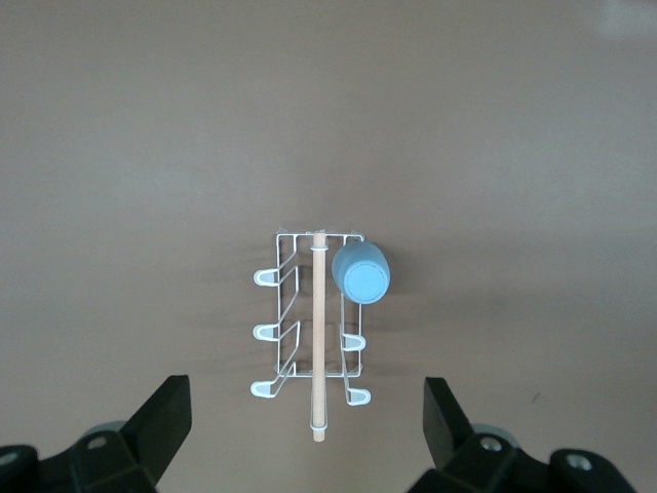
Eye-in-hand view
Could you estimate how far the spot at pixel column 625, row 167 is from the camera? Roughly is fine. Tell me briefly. 0.62 m or so.
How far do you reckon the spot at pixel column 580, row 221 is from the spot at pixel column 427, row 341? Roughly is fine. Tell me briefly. They're about 0.31 m apart.
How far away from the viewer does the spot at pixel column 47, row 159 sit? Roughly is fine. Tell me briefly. Looks like 0.60 m.
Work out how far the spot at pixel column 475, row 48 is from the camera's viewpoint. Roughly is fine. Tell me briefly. It's roughly 0.59 m from the lens.
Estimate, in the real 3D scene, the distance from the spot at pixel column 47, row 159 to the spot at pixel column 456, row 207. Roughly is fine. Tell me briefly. I'd say 0.63 m.
